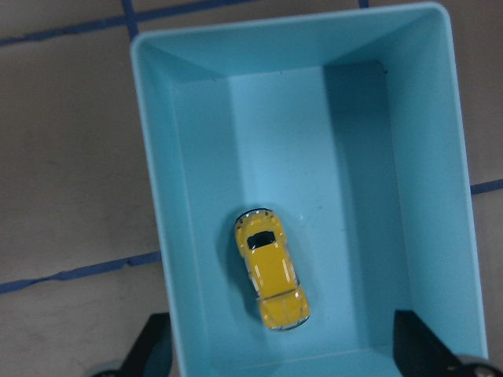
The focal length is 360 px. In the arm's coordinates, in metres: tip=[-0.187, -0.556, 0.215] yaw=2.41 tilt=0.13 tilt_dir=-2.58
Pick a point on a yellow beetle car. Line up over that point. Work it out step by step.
Yellow beetle car: at (271, 267)
Where the gripper would land: (260, 259)
Gap right in the image ≈ 0.010 m
Gap up in the image ≈ -0.008 m
Image right, in the arm's axes = (cos(yaw), sin(yaw)) = (cos(2.41), sin(2.41)) = (-0.744, 0.668)
Image up, in the arm's axes = (-sin(yaw), cos(yaw)) = (-0.668, -0.744)
Move = gap right · image right + gap up · image up = 0.010 · (-0.744, 0.668) + (-0.008) · (-0.668, -0.744) = (-0.002, 0.013) m
Goal = tip + move = (-0.187, -0.556) + (-0.002, 0.013) = (-0.189, -0.543) m
Distance to move = √((-0.002)² + 0.013²) = 0.013 m
Lined up before moving (within 0.02 m)? 0.013 < 0.02, so yes
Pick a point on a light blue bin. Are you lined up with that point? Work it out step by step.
Light blue bin: at (152, 157)
Where the gripper would land: (260, 259)
Gap right in the image ≈ -0.082 m
Gap up in the image ≈ 0.087 m
Image right, in the arm's axes = (cos(yaw), sin(yaw)) = (cos(2.41), sin(2.41)) = (-0.744, 0.668)
Image up, in the arm's axes = (-sin(yaw), cos(yaw)) = (-0.668, -0.744)
Move = gap right · image right + gap up · image up = -0.082 · (-0.744, 0.668) + 0.087 · (-0.668, -0.744) = (0.003, -0.120) m
Goal = tip + move = (-0.187, -0.556) + (0.003, -0.120) = (-0.184, -0.676) m
Distance to move = √(0.003² + (-0.120)²) = 0.120 m
Lined up (within 0.02 m)? 0.120 ≥ 0.02, so no
